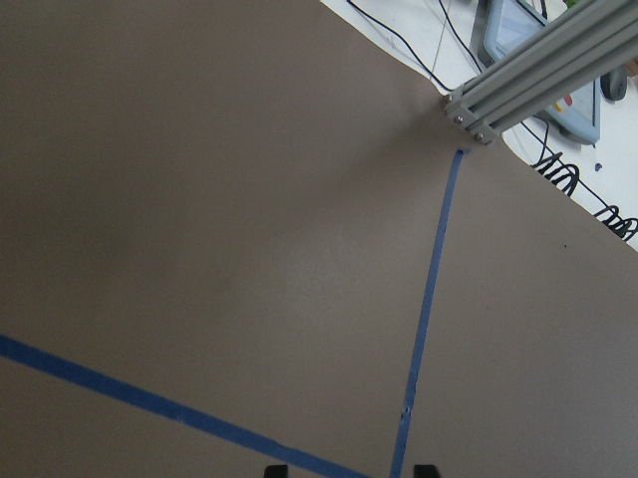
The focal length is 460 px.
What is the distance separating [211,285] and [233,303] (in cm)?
1.9

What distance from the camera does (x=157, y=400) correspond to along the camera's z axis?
27.6 centimetres

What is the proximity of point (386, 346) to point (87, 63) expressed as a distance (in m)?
0.302

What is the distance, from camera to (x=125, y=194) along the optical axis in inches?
11.98

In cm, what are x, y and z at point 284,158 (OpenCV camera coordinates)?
(-2.9, -6.8, 37.9)

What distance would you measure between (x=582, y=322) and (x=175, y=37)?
0.508 meters

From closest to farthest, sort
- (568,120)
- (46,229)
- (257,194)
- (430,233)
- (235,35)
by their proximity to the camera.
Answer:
1. (46,229)
2. (257,194)
3. (235,35)
4. (430,233)
5. (568,120)

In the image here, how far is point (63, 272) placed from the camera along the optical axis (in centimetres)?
27.1

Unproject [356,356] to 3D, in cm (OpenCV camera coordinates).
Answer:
(2.8, 8.8, 35.6)

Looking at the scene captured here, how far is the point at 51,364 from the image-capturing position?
25.4 cm

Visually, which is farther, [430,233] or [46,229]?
[430,233]

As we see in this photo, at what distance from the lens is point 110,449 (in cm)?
25.4

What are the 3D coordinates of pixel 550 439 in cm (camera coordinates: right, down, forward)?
(21.9, 18.8, 43.7)

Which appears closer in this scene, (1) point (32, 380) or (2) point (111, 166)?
(1) point (32, 380)

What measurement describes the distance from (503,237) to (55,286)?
0.420m

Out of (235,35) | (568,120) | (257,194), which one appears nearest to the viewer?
(257,194)

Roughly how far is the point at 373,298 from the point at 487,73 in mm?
265

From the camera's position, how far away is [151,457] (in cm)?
26.3

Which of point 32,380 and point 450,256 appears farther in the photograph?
point 450,256

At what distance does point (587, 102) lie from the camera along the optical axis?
34.55 inches

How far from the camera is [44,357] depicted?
0.832 feet

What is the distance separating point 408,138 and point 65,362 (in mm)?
354

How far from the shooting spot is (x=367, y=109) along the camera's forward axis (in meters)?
0.448
